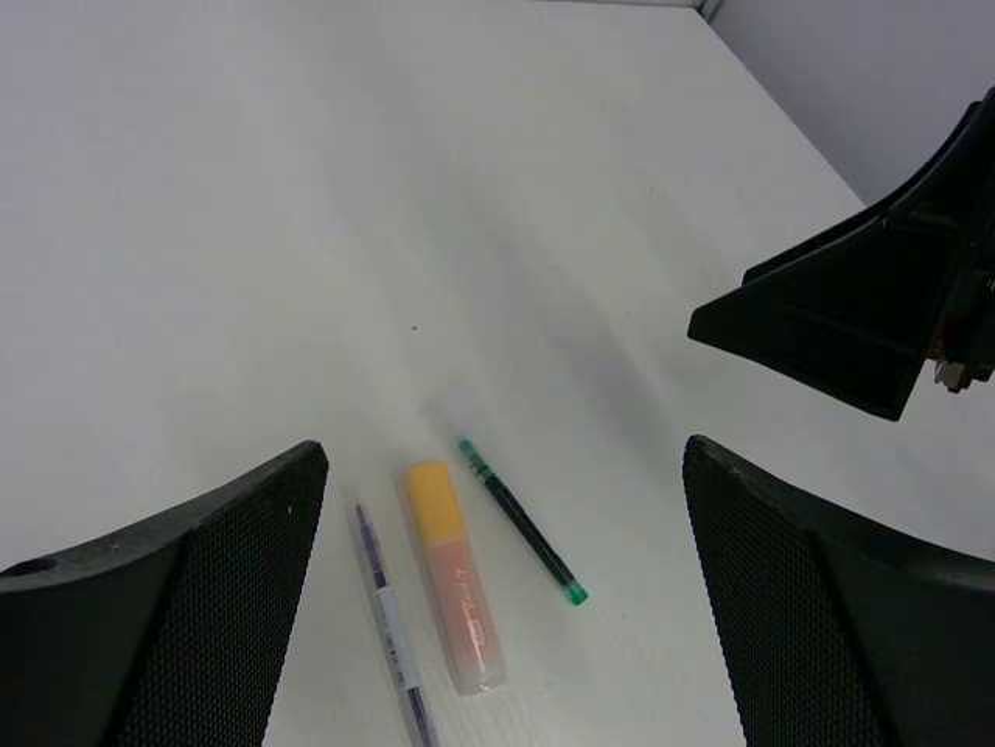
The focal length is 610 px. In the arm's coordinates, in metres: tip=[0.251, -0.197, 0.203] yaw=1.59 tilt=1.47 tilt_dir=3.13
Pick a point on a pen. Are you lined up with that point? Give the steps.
Pen: pixel (384, 607)
Spot straight below the gripper: (382, 616)
Error right in the picture ≈ 0.001 m
Error up in the picture ≈ 0.004 m
Picture right, in the arm's axes = (cos(yaw), sin(yaw)) = (cos(1.59), sin(1.59)) = (-0.019, 1.000)
Picture up, in the arm's axes = (-sin(yaw), cos(yaw)) = (-1.000, -0.019)
Move = error right × picture right + error up × picture up = 0.001 × (-0.019, 1.000) + 0.004 × (-1.000, -0.019) = (-0.004, 0.001) m
Goal = tip + move = (0.251, -0.197) + (-0.004, 0.001) = (0.247, -0.196) m
Length of the move = √((-0.004)² + 0.001²) = 0.004 m
Lined up (within 0.02 m)? 0.004 < 0.02, so yes
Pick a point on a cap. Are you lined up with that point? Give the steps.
Cap: pixel (429, 483)
Spot straight below the gripper: (382, 616)
Error right in the picture ≈ 0.016 m
Error up in the picture ≈ 0.067 m
Picture right, in the arm's axes = (cos(yaw), sin(yaw)) = (cos(1.59), sin(1.59)) = (-0.019, 1.000)
Picture up, in the arm's axes = (-sin(yaw), cos(yaw)) = (-1.000, -0.019)
Move = error right × picture right + error up × picture up = 0.016 × (-0.019, 1.000) + 0.067 × (-1.000, -0.019) = (-0.067, 0.015) m
Goal = tip + move = (0.251, -0.197) + (-0.067, 0.015) = (0.184, -0.182) m
Length of the move = √((-0.067)² + 0.015²) = 0.069 m
Lined up (within 0.02 m)? 0.069 ≥ 0.02, so no
